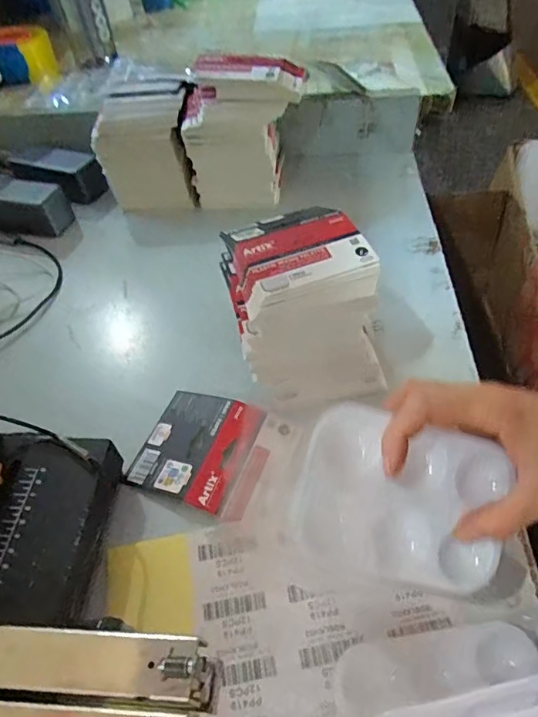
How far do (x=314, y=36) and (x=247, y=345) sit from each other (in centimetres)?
79.1

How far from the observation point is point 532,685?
0.738ft

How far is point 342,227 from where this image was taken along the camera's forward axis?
40.8 centimetres

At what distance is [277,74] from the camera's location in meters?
0.578

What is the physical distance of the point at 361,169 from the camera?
0.698 metres

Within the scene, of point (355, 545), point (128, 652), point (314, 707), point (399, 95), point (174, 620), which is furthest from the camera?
point (399, 95)

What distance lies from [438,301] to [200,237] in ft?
1.017

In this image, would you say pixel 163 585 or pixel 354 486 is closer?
pixel 354 486

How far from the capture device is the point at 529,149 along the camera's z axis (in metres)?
1.038

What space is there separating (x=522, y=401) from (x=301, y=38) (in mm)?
905

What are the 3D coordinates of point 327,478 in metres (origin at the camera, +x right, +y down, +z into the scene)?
(0.032, 0.066, 0.265)

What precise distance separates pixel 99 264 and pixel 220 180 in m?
0.191

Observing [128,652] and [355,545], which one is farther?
[355,545]

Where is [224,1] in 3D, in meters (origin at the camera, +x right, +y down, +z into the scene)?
(-0.103, -0.833, 1.134)

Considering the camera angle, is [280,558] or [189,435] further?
[189,435]

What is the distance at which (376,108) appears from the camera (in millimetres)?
685

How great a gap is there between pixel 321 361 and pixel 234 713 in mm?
258

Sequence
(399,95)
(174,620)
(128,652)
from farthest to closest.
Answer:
(399,95), (174,620), (128,652)

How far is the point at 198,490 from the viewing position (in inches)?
15.04

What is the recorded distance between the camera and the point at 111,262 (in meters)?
0.609

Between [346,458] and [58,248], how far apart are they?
1.683 feet

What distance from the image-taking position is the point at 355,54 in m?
0.846

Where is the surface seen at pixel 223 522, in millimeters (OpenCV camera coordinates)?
(-35, 126, 367)
